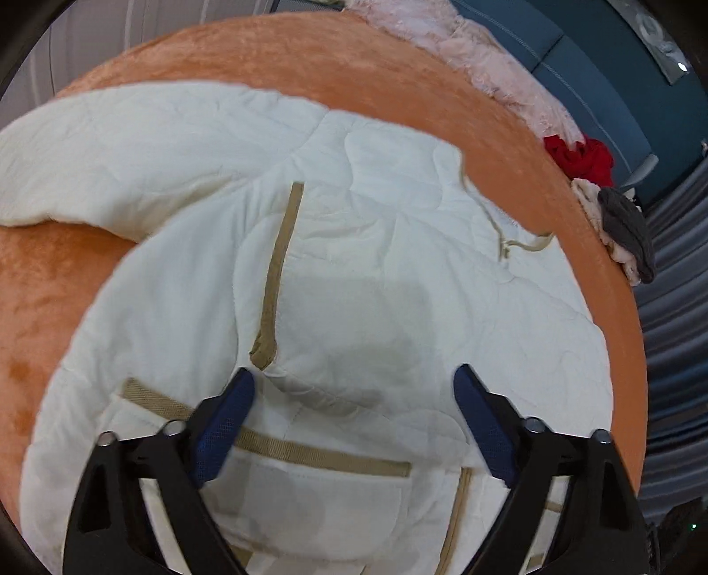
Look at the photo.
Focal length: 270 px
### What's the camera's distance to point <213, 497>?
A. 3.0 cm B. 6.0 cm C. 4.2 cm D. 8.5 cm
D.

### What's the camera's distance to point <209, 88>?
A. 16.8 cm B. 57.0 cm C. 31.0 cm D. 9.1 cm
A.

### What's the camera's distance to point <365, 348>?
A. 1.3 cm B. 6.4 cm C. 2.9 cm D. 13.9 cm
D.

